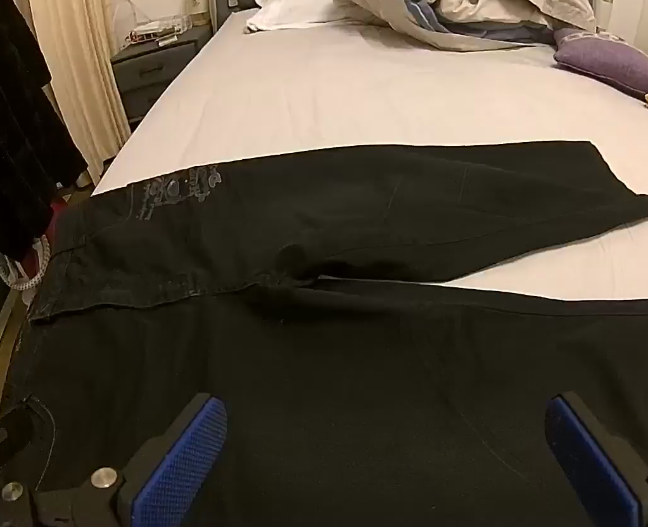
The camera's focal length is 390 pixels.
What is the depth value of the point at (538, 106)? Depth: 61.6 centimetres.
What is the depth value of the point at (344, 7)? Depth: 126.8 centimetres.
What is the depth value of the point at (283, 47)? Depth: 96.5 centimetres.
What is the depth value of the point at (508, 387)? Depth: 22.3 centimetres.
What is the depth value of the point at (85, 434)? Depth: 21.6 centimetres.
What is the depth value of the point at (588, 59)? Depth: 75.8 centimetres.
